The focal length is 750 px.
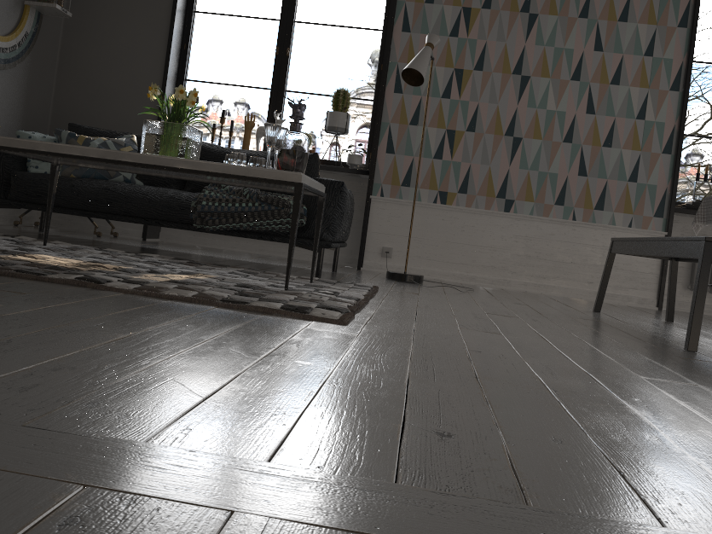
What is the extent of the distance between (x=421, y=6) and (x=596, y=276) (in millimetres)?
2530

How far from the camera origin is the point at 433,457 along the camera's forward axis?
1.06 m

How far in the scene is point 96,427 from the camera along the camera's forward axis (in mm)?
992

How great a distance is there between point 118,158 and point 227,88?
117ft

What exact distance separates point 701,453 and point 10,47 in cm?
553

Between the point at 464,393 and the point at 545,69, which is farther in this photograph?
the point at 545,69

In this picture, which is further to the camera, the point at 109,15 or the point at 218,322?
the point at 109,15

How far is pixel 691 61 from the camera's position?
571 cm

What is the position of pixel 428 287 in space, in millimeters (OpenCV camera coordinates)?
(461, 126, 4828)

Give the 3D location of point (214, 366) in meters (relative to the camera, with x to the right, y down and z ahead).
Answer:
(-0.28, 0.19, 1.48)

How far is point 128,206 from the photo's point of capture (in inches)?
174

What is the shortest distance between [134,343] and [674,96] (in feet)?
17.3

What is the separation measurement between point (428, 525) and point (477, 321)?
2318 millimetres

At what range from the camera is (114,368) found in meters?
1.36

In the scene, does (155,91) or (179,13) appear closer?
(155,91)

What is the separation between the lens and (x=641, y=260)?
229 inches

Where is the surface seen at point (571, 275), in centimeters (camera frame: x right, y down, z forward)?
(167, 6, 588)

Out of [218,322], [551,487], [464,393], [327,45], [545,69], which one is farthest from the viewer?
[327,45]

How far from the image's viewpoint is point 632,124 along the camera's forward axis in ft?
19.0

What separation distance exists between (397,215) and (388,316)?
3.21 m

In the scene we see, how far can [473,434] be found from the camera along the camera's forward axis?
1.22 metres

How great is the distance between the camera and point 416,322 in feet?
9.10

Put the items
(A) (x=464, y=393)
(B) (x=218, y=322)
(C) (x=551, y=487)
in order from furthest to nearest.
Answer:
(B) (x=218, y=322), (A) (x=464, y=393), (C) (x=551, y=487)
